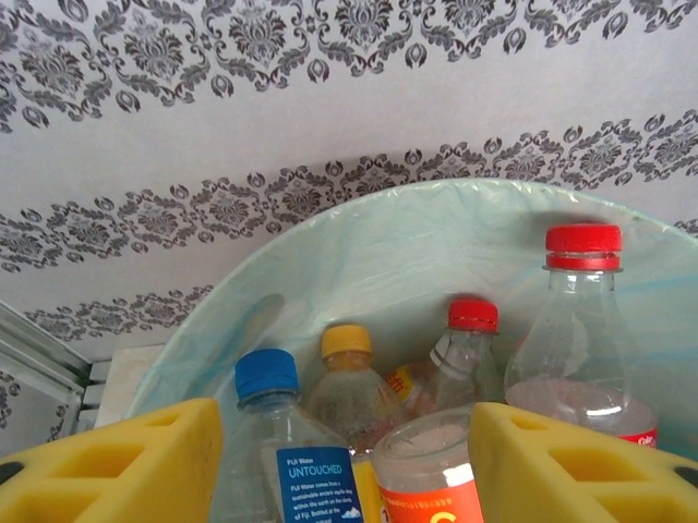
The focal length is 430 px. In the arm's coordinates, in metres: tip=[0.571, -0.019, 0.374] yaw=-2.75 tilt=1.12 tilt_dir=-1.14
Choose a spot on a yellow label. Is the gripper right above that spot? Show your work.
Yellow label: at (398, 378)
Spot straight below the gripper: (365, 505)
Offset right in the picture ≈ 0.023 m
Offset up in the picture ≈ 0.095 m
Picture right, in the arm's axes = (cos(yaw), sin(yaw)) = (cos(-2.75), sin(-2.75)) = (-0.924, -0.382)
Picture up, in the arm's axes = (-sin(yaw), cos(yaw)) = (0.382, -0.924)
Move = offset right * picture right + offset up * picture up = 0.023 * (-0.924, -0.382) + 0.095 * (0.382, -0.924) = (0.015, -0.097) m
Target = tip + move = (0.571, -0.019) + (0.015, -0.097) = (0.586, -0.116) m
Distance to move = sqrt(0.015^2 + (-0.097)^2) = 0.098 m
Lined up (within 0.02 m)? 0.098 >= 0.02, so no
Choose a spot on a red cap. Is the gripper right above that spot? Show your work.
Red cap: at (573, 240)
Spot straight below the gripper: (365, 505)
Offset right in the picture ≈ 0.096 m
Offset up in the picture ≈ 0.093 m
Picture right, in the arm's axes = (cos(yaw), sin(yaw)) = (cos(-2.75), sin(-2.75)) = (-0.924, -0.382)
Picture up, in the arm's axes = (-sin(yaw), cos(yaw)) = (0.382, -0.924)
Move = offset right * picture right + offset up * picture up = 0.096 * (-0.924, -0.382) + 0.093 * (0.382, -0.924) = (-0.053, -0.123) m
Target = tip + move = (0.571, -0.019) + (-0.053, -0.123) = (0.518, -0.142) m
Distance to move = sqrt((-0.053)^2 + (-0.123)^2) = 0.134 m
Lined up (within 0.02 m)? 0.134 >= 0.02, so no
